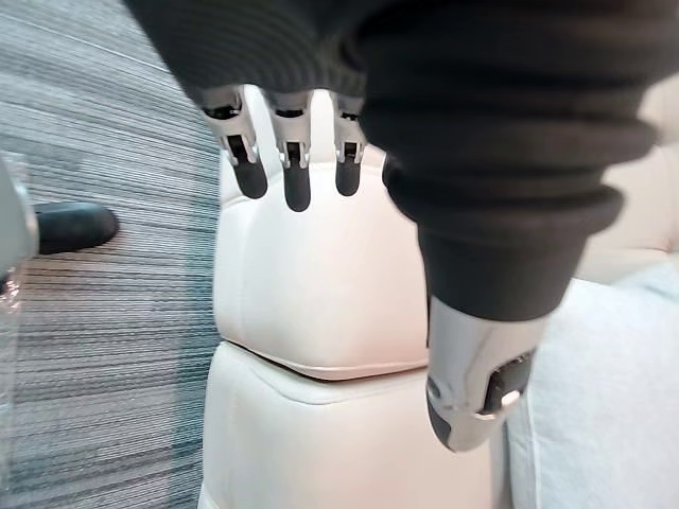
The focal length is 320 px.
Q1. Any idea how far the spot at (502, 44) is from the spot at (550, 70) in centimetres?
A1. 0.7 centimetres

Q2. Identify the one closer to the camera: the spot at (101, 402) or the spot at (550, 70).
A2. the spot at (550, 70)

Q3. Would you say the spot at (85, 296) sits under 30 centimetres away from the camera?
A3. no

